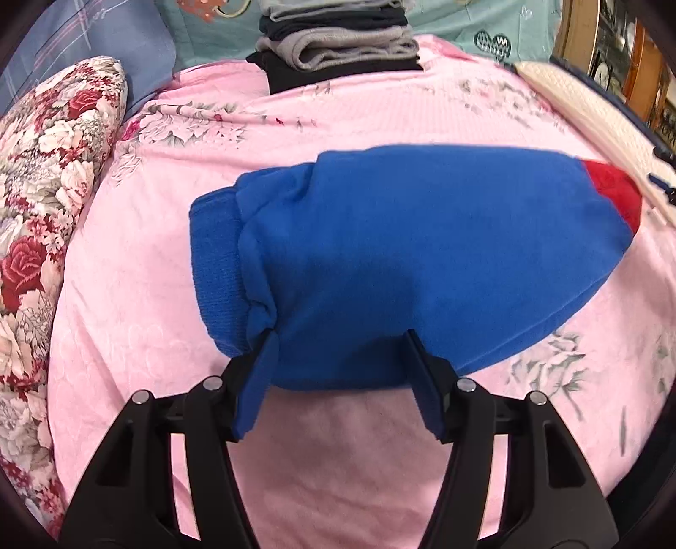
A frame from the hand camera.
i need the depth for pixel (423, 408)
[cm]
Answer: Somewhere near 8 centimeters.
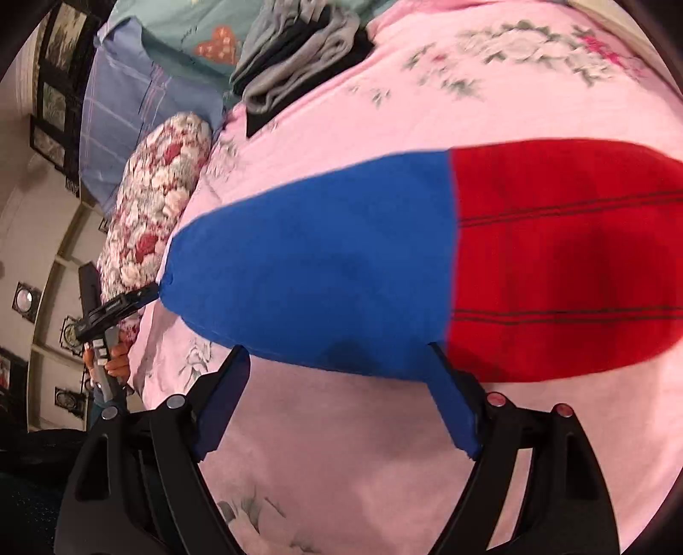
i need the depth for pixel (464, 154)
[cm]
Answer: Somewhere near 14 centimeters.
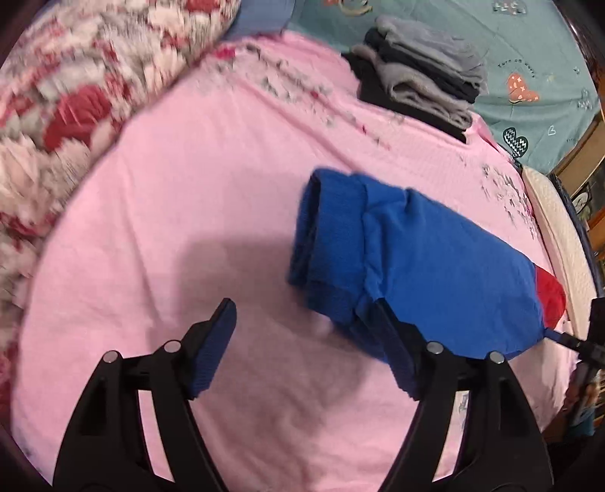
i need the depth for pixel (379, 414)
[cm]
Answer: Somewhere near 12 centimeters.
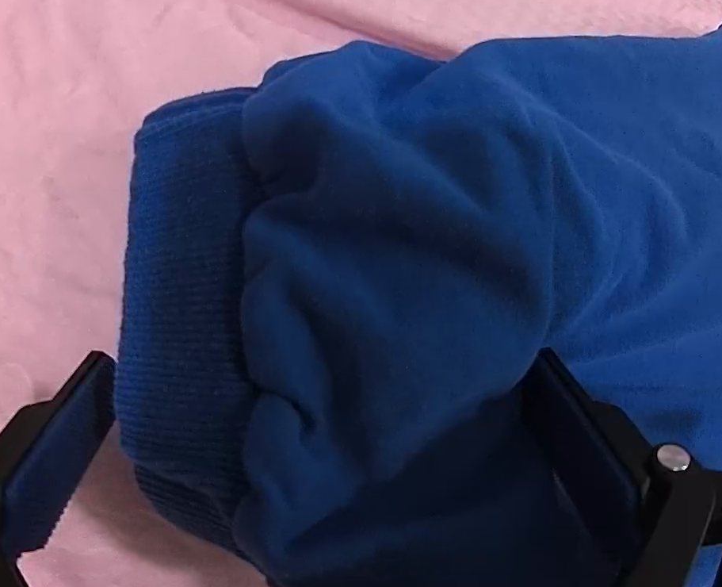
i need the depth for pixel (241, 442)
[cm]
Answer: Somewhere near 8 centimeters.
